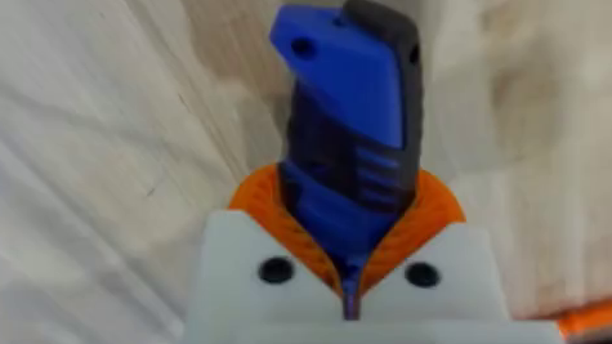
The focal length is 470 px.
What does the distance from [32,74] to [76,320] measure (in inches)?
7.16

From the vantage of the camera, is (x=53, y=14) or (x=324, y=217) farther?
(x=53, y=14)

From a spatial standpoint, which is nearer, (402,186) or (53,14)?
(402,186)

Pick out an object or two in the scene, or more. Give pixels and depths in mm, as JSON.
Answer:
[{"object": "screwdriver", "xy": [352, 108], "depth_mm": 155}]

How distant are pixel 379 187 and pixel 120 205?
0.518 feet

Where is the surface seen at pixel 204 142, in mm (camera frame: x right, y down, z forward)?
(-50, -15, 235)

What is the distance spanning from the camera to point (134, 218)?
0.265m

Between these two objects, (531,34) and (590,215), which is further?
(590,215)

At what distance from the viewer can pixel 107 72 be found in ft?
0.691

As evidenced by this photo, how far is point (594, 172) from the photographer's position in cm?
25.8

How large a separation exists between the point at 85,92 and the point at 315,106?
0.117 meters

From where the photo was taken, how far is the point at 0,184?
24.7 centimetres

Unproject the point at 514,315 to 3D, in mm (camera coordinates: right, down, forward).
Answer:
(155, 107, 345)

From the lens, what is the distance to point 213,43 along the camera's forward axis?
203 mm

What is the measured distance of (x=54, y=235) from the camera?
0.890 ft

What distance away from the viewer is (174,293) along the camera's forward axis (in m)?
0.310

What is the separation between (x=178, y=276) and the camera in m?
0.298
